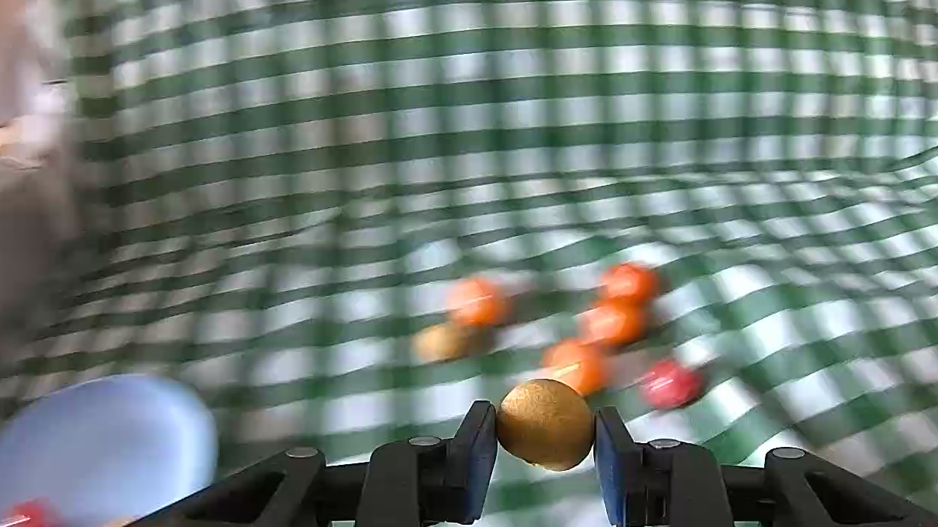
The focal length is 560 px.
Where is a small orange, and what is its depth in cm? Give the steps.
Pixel: (575, 364)
Endpoints: (548, 349), (606, 381)
Span in pixels = √((606 − 548)² + (381 − 349)²) = 66 px
Physical span ≈ 4.4 cm
Depth = focal length × physical span / span in pixels = 560 × 4.4 / 66 = 37.3 cm
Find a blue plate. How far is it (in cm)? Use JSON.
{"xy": [109, 448], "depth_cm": 27.9}
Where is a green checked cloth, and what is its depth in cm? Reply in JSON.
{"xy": [359, 83], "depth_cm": 57.0}
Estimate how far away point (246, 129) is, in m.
0.558
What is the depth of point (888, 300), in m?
0.405
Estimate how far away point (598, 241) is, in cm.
49.5
